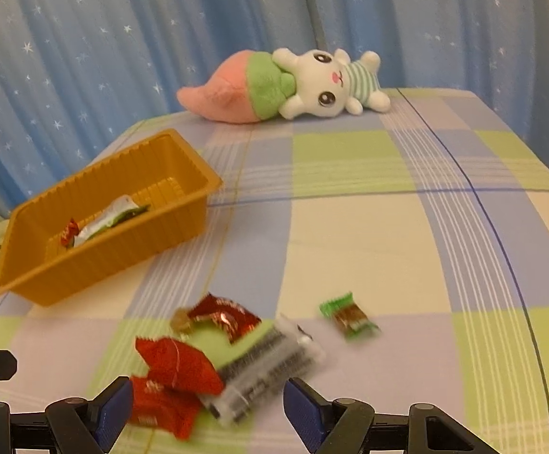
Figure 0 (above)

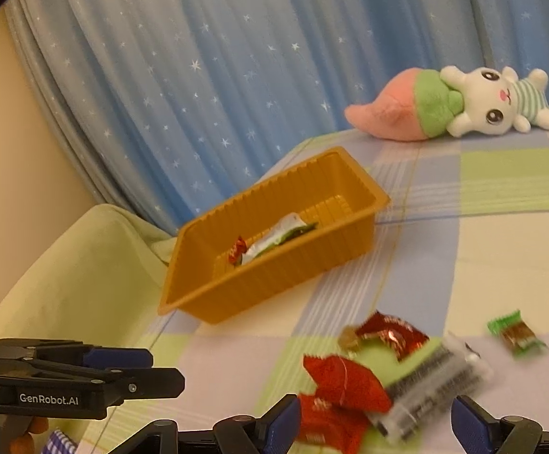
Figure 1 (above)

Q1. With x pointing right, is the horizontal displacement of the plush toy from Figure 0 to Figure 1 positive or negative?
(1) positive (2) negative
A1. 1

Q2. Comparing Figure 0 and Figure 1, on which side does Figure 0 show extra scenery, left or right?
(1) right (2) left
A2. 1

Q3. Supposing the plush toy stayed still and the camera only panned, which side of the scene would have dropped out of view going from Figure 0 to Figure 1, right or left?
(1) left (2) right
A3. 2

